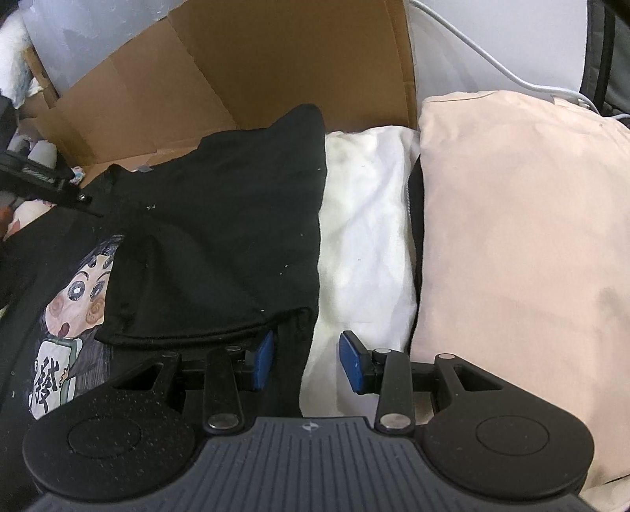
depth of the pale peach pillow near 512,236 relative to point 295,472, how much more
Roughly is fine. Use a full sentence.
Behind point 295,472, at a greater camera distance, sits the pale peach pillow near 512,236, by 80 millimeters.
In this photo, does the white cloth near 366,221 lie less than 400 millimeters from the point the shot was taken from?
Yes.
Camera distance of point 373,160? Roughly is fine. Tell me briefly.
The image puts point 373,160 at a depth of 237 millimeters.
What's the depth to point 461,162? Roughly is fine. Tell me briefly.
The distance from the camera to point 461,162 is 164 millimeters.
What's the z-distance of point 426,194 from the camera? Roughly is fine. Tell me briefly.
The camera is separated from point 426,194 by 172 millimeters.
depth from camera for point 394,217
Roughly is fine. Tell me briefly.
The depth of point 394,217 is 193 millimeters.
